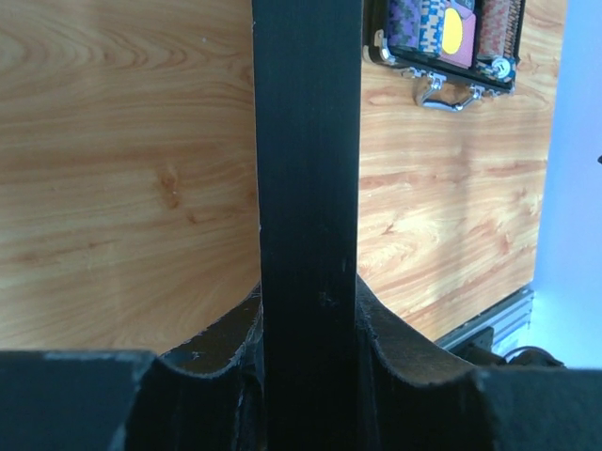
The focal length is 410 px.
- spatial distance the surface at (196, 318) to the surface at (569, 361): 0.864 m
- dist the surface at (589, 262) to the surface at (394, 66): 0.655 m
- the surface at (589, 262) camera depth: 0.789 m
- Euclidean the surface at (453, 165)–the surface at (406, 302): 0.207 m
- lens-to-surface at (453, 165) distance: 0.577 m
- range to the surface at (196, 318): 0.352 m
- depth gap the surface at (406, 302) vs the surface at (11, 127): 0.311 m
